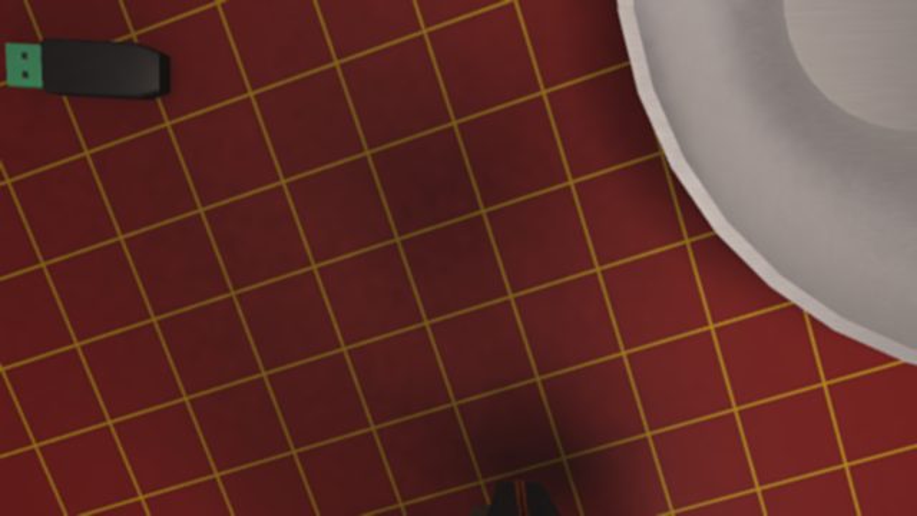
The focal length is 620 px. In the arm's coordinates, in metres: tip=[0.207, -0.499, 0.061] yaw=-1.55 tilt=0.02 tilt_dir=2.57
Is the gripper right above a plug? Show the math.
Plug: at (89, 69)
Where the gripper would land: (514, 448)
Offset right in the picture ≈ -0.123 m
Offset up in the picture ≈ 0.116 m
Picture right, in the arm's axes = (cos(yaw), sin(yaw)) = (cos(-1.55), sin(-1.55)) = (0.021, -1.000)
Picture up, in the arm's axes = (-sin(yaw), cos(yaw)) = (1.000, 0.021)
Move = offset right × picture right + offset up × picture up = -0.123 × (0.021, -1.000) + 0.116 × (1.000, 0.021) = (0.113, 0.125) m
Goal = tip + move = (0.207, -0.499) + (0.113, 0.125) = (0.320, -0.374) m
Length of the move = √(0.113² + 0.125²) = 0.169 m
Lined up (within 0.02 m)? 0.169 ≥ 0.02, so no
